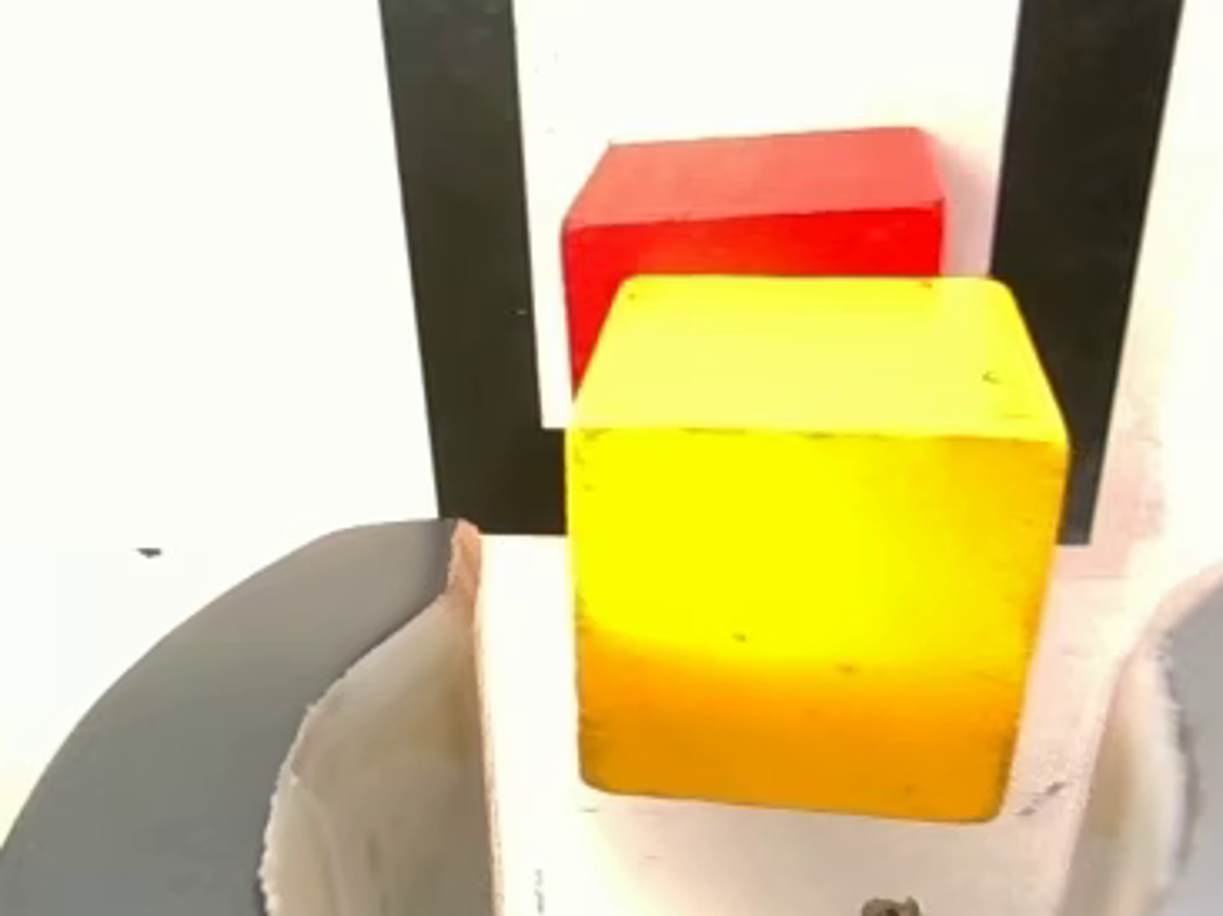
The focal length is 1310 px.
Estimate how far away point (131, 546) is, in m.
0.227
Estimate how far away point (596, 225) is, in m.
0.142
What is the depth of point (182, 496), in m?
0.219
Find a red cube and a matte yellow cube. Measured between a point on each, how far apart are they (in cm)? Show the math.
Red cube: at (817, 202), depth ≈ 13.8 cm
Matte yellow cube: at (817, 469), depth ≈ 10.6 cm
Difference in the image plane ≈ 3.4 cm
Depth difference = 13.8 - 10.6 = 3.2 cm
Total distance = sqrt(difference in the image plane^2 + depth difference^2) = sqrt(3.4^2 + 3.2^2) = 4.7 cm
